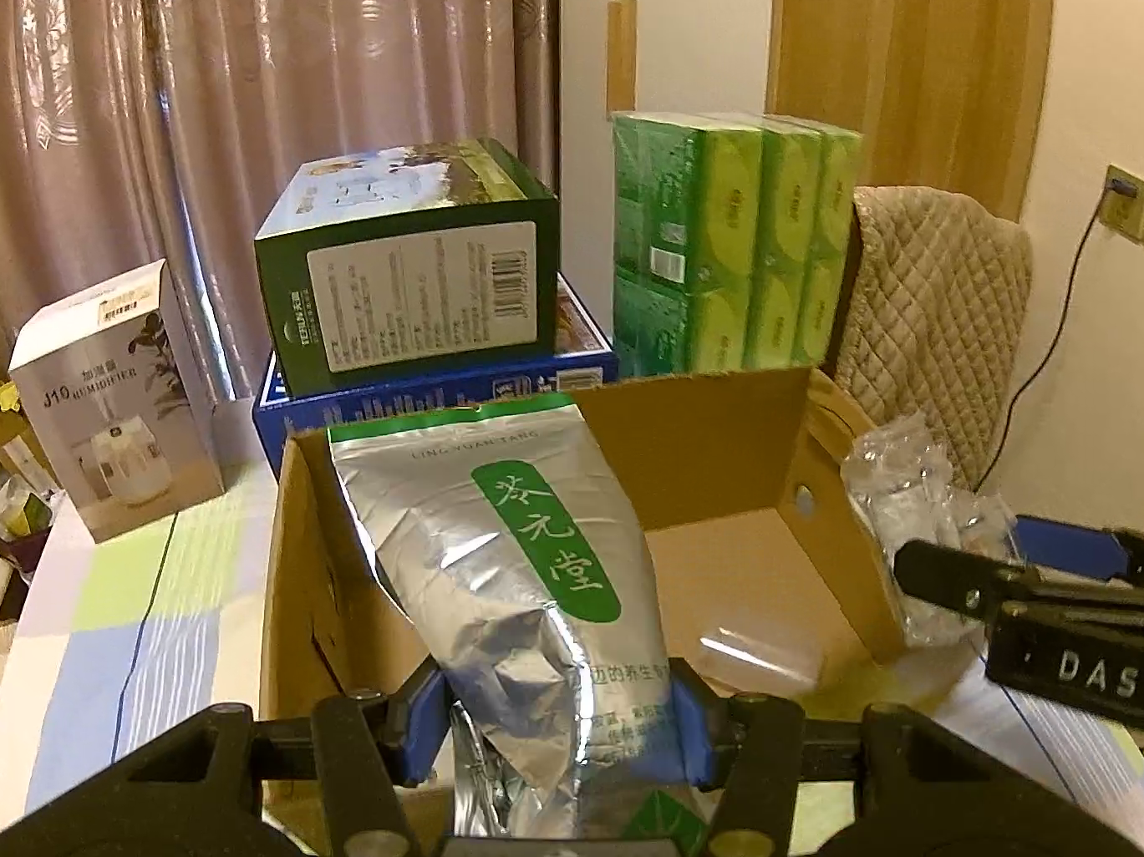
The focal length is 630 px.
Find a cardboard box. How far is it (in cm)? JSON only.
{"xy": [398, 257], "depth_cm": 36.6}
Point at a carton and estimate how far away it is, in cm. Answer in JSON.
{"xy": [685, 174], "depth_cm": 38.9}
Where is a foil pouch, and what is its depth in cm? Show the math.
Location: (495, 521)
Endpoints: (428, 647), (653, 571)
Apparent size = √((653 - 428)² + (647 - 571)²) = 237 px
Physical size ≈ 5.5 cm
Distance from the camera = focal length · physical size / apparent size = 630 · 5.5 / 237 = 14.6 cm
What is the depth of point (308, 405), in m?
0.42
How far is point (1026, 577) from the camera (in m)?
0.14
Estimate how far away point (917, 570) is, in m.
0.17
